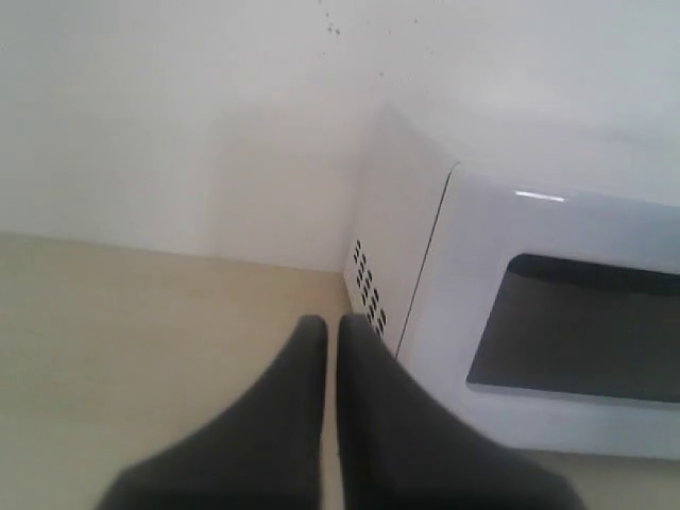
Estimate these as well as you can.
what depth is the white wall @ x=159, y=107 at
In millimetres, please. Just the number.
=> 632
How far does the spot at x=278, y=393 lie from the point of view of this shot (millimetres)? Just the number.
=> 80
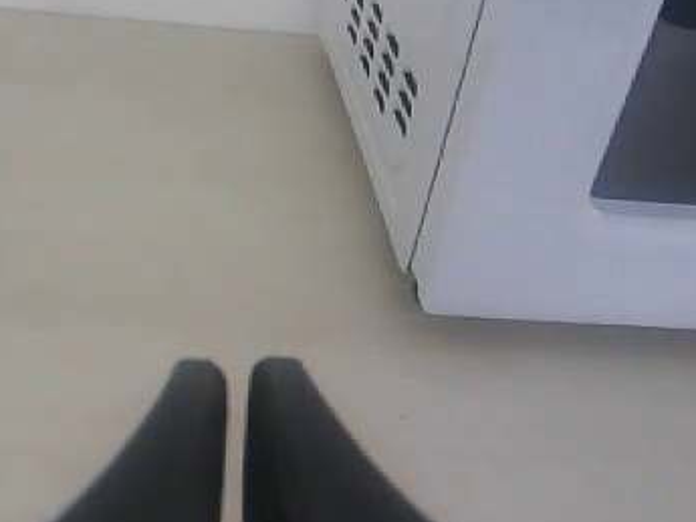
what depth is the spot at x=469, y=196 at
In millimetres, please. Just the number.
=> 391
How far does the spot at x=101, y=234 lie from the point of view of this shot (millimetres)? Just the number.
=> 459
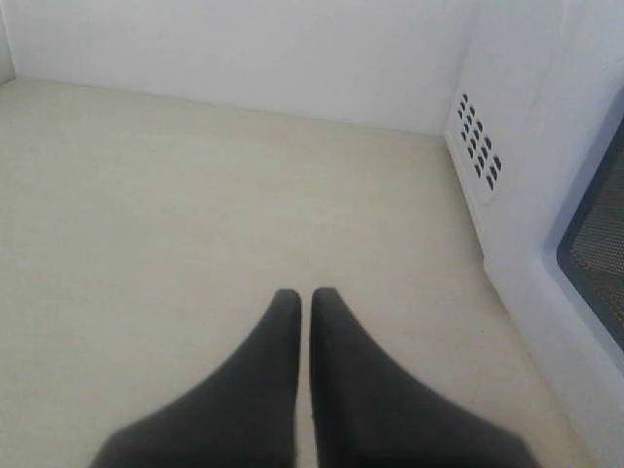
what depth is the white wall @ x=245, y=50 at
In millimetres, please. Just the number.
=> 648
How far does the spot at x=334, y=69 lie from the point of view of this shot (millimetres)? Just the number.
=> 647
